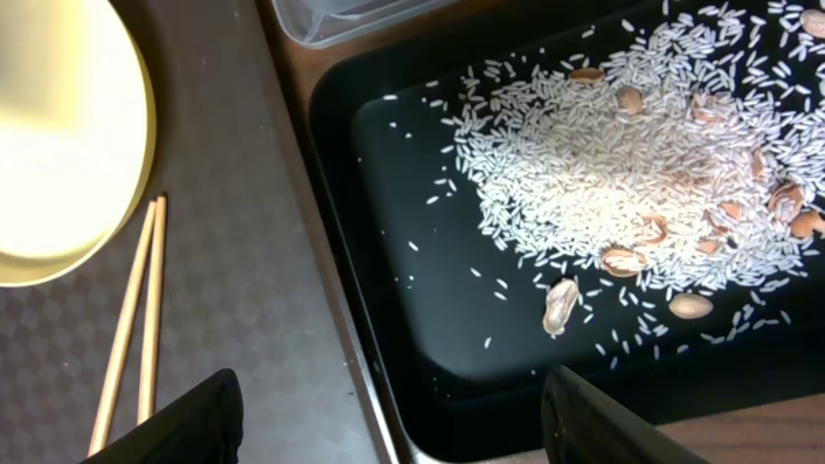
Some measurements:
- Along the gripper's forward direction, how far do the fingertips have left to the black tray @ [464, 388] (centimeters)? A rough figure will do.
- about 11 cm
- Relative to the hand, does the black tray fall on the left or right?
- right
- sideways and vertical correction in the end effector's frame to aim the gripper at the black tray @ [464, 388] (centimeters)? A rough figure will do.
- 4 cm to the right, then 10 cm down
